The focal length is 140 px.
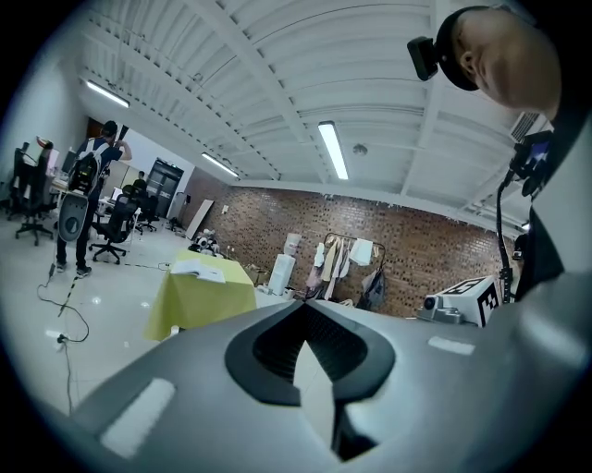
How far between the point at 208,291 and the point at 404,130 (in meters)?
2.676

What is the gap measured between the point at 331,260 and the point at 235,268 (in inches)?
55.45

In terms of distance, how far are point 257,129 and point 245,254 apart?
119.40 inches

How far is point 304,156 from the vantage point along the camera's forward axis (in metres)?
2.748

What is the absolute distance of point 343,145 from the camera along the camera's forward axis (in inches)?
81.05

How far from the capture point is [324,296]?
220.8 centimetres

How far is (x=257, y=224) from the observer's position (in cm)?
379.4

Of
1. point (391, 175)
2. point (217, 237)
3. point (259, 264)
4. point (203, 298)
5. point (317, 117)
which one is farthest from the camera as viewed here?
point (217, 237)

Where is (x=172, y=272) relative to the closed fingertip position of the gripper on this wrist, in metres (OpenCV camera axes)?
(-0.772, 0.184, 0.545)

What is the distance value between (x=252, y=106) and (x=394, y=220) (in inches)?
125.38

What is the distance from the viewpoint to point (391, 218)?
7.962ft

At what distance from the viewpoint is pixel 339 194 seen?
2975mm

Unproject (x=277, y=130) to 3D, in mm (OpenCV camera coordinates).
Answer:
(-386, -1838, 2148)

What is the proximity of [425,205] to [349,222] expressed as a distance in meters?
1.606

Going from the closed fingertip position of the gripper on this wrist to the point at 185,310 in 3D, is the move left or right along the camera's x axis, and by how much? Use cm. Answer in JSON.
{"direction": "left", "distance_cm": 79.4}

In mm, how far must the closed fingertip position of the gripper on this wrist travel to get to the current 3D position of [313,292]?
2461

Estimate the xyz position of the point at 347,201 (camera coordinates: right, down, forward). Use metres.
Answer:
(1.024, -0.687, 2.883)

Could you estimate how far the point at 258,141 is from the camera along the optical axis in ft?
8.480

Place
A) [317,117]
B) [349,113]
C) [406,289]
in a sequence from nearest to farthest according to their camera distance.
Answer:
[349,113] < [317,117] < [406,289]

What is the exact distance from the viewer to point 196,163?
11.564ft

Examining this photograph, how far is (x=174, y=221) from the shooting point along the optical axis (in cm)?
564.2

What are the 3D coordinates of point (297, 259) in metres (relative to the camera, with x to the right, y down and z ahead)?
(-0.050, 0.567, 3.071)

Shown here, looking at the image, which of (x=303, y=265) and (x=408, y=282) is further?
(x=303, y=265)

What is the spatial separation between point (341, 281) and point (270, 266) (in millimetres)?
1697

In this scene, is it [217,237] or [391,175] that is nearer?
[391,175]

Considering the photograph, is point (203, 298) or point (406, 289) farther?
point (406, 289)

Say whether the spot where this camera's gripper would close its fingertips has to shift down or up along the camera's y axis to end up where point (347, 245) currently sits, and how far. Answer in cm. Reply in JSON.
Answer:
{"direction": "down", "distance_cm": 13.5}
